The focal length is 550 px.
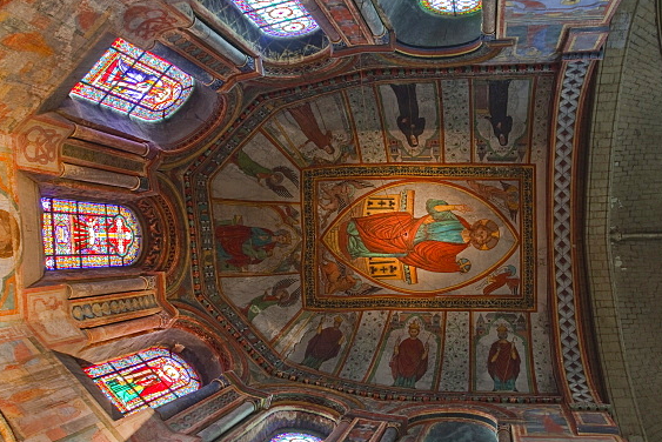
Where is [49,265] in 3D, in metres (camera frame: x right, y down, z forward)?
(-4.35, 0.72, 9.30)

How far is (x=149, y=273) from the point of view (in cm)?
1087

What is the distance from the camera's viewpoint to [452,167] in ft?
38.2

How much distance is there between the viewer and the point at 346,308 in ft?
40.5

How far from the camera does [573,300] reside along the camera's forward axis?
10.5 metres

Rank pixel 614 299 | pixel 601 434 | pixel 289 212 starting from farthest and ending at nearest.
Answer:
pixel 289 212 → pixel 614 299 → pixel 601 434

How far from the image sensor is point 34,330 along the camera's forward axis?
27.5ft

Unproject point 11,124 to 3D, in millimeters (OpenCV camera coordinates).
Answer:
(-4276, -1295, 8187)

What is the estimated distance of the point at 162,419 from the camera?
9.17 meters

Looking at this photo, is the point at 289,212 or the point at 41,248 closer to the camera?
the point at 41,248

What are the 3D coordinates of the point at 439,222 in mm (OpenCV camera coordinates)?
(2406, 50, 11848)

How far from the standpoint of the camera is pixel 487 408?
9.74 metres

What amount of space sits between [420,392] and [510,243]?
3.67 metres

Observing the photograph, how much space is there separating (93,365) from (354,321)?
5.20m

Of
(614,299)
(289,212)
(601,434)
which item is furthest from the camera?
(289,212)

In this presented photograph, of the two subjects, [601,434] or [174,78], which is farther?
[174,78]

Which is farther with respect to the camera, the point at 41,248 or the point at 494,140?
the point at 494,140

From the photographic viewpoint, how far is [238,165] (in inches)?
471

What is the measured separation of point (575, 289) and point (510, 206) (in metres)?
2.18

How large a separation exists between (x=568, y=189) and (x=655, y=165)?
5.48ft

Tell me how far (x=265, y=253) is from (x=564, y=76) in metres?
7.08

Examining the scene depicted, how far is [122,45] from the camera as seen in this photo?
9061mm

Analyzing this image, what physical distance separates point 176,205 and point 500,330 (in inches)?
284
